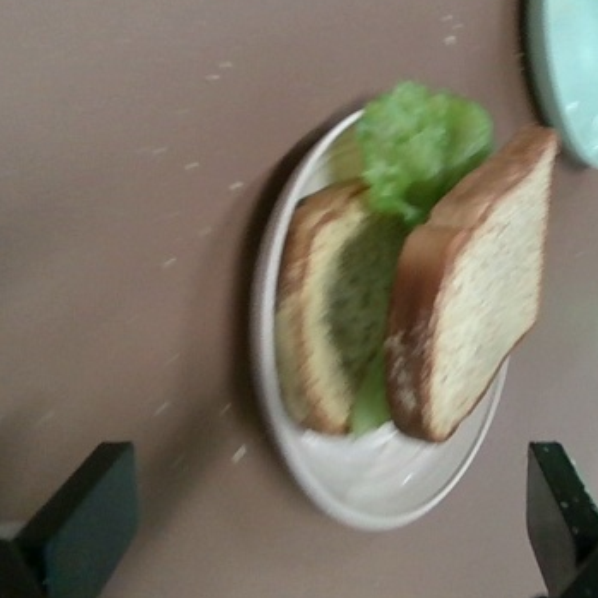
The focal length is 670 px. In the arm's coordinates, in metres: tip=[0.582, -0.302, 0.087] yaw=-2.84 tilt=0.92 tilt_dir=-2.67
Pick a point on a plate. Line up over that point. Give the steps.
Plate: pixel (372, 492)
Going straight down, the gripper lands at: (101, 397)
Error right in the image: about 0.132 m
Error up in the image: about -0.070 m
Image right, in the arm's axes = (cos(yaw), sin(yaw)) = (cos(-2.84), sin(-2.84)) = (-0.955, -0.297)
Image up, in the arm's axes = (-sin(yaw), cos(yaw)) = (0.297, -0.955)
Move = error right * image right + error up * image up = 0.132 * (-0.955, -0.297) + (-0.070) * (0.297, -0.955) = (-0.147, 0.028) m
Target = tip + move = (0.582, -0.302) + (-0.147, 0.028) = (0.435, -0.274) m
Length of the move = sqrt((-0.147)^2 + 0.028^2) = 0.150 m
Lined up before the move (within 0.02 m)? 0.150 >= 0.02, so no
